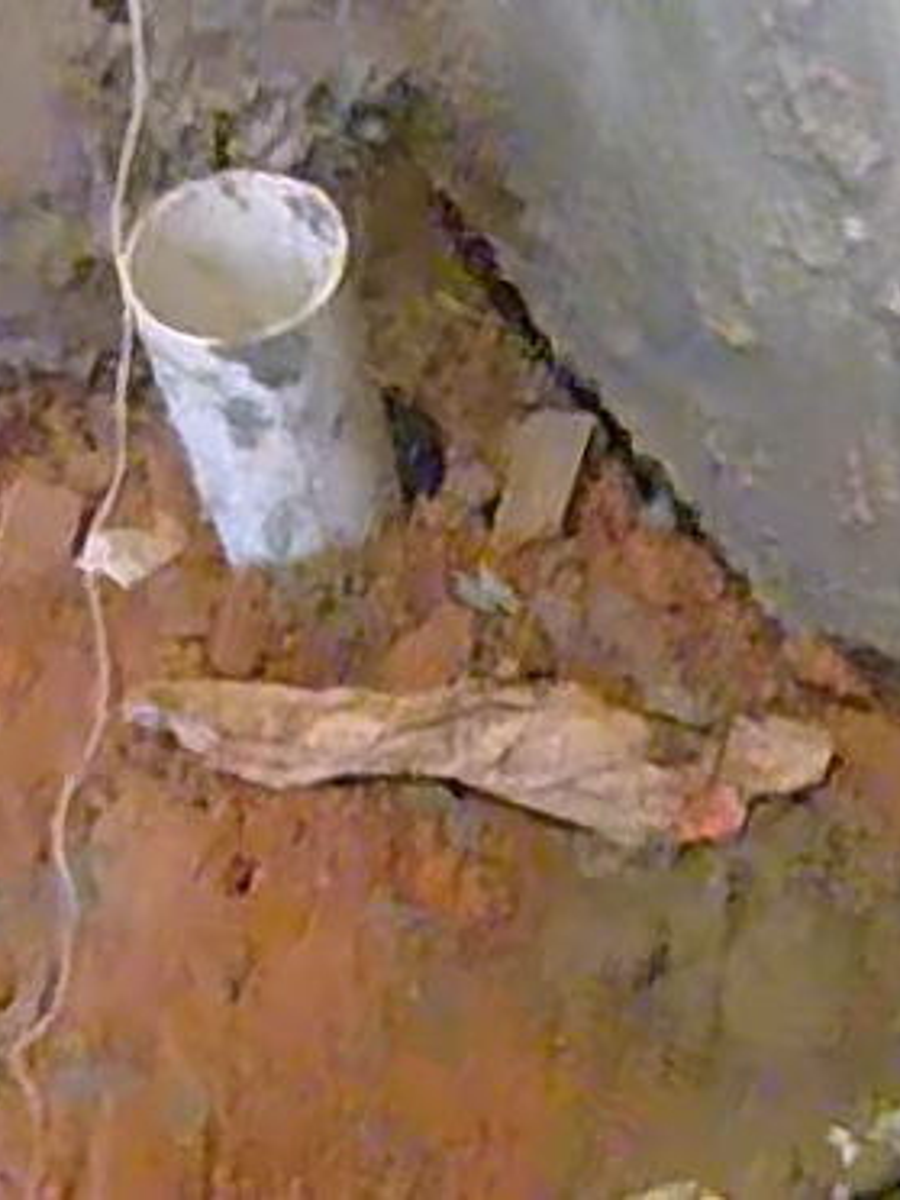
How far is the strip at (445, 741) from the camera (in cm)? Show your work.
Endpoints: (131, 692), (795, 794)
True span ≈ 28.5 cm
Apparent span = √((795 − 131)² + (794 − 692)²) = 672 px
Focal length ≈ 1830 px
Distance from the camera = focal length × true span / apparent span = 1830 × 28.5 / 672 = 77.6 cm
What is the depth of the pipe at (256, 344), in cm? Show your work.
Endpoints: (211, 174), (320, 554)
True span ≈ 17.0 cm
Apparent span = √((320 − 211)² + (554 − 174)²) = 395 px
Distance from the camera = focal length × true span / apparent span = 1830 × 17.0 / 395 = 78.8 cm
